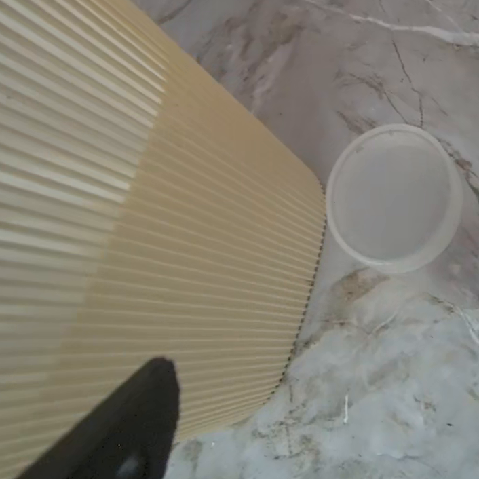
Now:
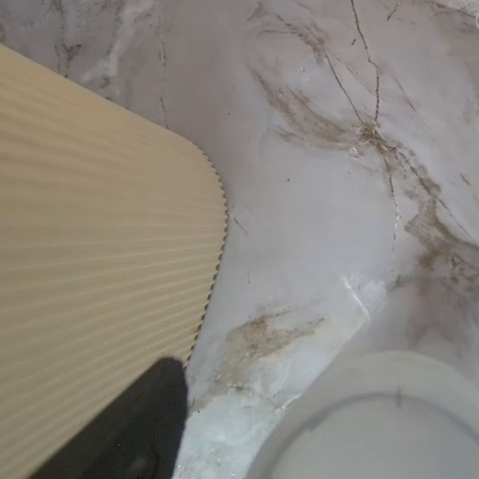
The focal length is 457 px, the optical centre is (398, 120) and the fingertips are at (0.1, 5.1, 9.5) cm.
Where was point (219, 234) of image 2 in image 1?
[321, 218]
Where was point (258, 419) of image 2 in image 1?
[356, 344]
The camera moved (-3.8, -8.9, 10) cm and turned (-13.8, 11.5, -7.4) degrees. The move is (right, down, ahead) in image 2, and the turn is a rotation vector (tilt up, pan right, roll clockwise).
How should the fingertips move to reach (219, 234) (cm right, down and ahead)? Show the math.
Match in image 1: (321, 218)
Lens distortion: small
With the camera's turn undone = (321, 218) rotated by (13.8, -11.5, 7.4) degrees = (219, 92)
Parallax in y = 92 - 234 = -142 px
Pixels from centre = 92 - 120 = -28 px
Depth = (focal length · move down - pixels from centre · move ahead) / parallax = (457 · (-8.9) - (-28) · 10) / (-142) = (-4067.3 - (-280)) / (-142) = -3787.3 / (-142) = 26.7 cm
Right of the camera ≈ -10.4 cm
Down from the camera ≈ 6.2 cm
Offset = (right, down, depth) - fingertips = (-10.4, 6.2, 26.7) - (0.1, 5.1, 9.5) = (-10.5, 1.1, 17.2) cm
Is that point where the fingertips would close? no
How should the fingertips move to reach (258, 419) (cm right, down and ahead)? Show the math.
Match in image 1: (356, 344)
Lens distortion: small
With the camera's turn undone = (356, 344) rotated by (13.8, -11.5, 7.4) degrees = (247, 214)
Parallax in y = 214 - 419 = -205 px
Pixels from centre = 214 - 120 = 94 px
Depth = (focal length · move down - pixels from centre · move ahead) / parallax = (457 · (-8.9) - 94 · 10) / (-205) = (-4067.3 - 940) / (-205) = -5007.3 / (-205) = 24.4 cm
Right of the camera ≈ -7.5 cm
Down from the camera ≈ 14.9 cm
Offset = (right, down, depth) - fingertips = (-7.5, 14.9, 24.4) - (0.1, 5.1, 9.5) = (-7.6, 9.8, 14.9) cm
Is that point where the fingertips would close? no
